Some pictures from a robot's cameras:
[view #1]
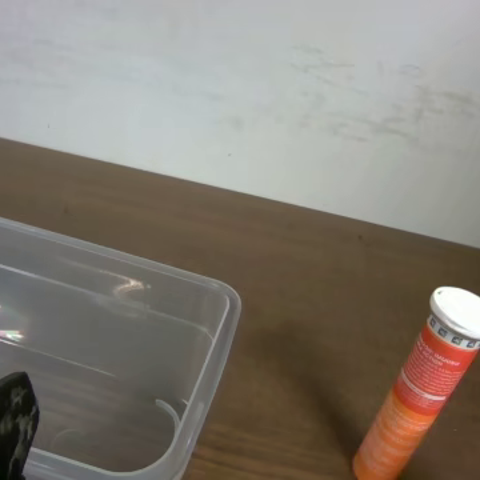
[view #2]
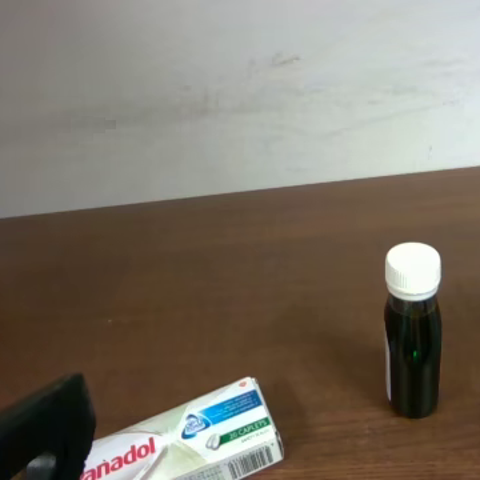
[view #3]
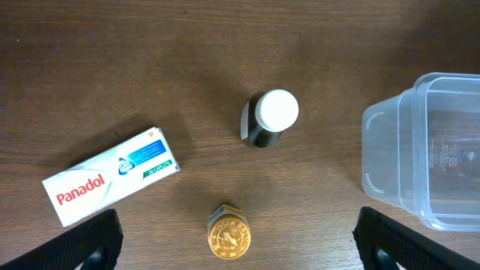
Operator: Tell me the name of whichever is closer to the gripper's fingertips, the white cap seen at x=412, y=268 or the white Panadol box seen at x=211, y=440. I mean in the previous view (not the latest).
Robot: The white cap
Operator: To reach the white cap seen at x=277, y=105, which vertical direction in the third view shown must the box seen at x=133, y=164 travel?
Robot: Up
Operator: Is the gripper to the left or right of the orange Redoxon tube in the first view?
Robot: Left
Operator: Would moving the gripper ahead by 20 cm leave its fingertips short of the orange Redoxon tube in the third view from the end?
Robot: No
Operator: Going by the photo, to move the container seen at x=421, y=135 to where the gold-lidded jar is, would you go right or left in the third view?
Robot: Left
